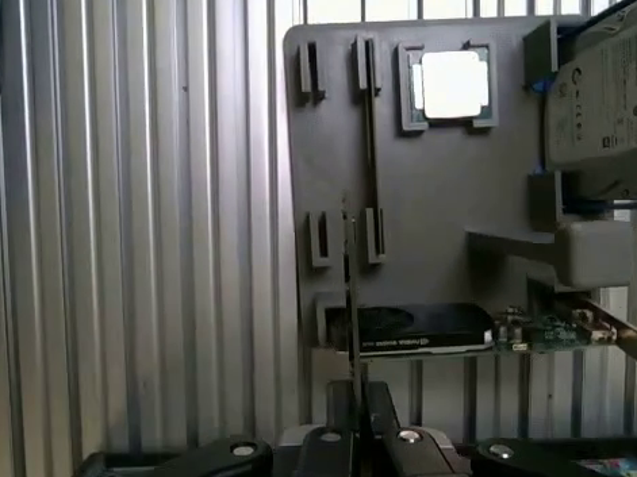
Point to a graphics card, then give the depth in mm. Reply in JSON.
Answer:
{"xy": [452, 329], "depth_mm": 300}

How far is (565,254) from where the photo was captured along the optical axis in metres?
0.234

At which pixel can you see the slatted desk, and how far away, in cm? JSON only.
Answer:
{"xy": [153, 191], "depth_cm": 36.2}

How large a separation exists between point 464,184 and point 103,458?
31.1cm

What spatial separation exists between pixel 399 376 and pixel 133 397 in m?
0.188

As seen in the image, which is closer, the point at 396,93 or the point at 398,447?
the point at 398,447

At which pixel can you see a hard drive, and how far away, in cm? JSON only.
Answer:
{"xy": [636, 87], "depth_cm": 27.1}

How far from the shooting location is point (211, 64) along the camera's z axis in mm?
360

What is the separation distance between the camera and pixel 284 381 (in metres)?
0.373

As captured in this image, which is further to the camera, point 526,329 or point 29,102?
point 29,102

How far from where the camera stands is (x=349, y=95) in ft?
1.180

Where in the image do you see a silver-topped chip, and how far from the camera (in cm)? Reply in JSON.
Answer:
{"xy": [452, 84], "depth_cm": 34.9}

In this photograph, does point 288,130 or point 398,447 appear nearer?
point 398,447

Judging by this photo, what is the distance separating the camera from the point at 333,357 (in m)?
0.375

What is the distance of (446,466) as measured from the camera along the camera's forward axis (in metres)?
0.097

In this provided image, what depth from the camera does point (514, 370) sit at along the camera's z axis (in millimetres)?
384

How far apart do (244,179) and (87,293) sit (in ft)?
0.437

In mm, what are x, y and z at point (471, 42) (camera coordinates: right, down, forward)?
(100, -129, 351)

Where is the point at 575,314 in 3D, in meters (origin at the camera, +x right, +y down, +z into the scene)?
(0.157, 0.046, 0.323)

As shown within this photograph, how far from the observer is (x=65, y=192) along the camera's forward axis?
358mm

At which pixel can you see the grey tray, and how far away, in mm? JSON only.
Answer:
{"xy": [425, 218], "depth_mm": 366}

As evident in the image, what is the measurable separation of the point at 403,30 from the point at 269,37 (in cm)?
9.0
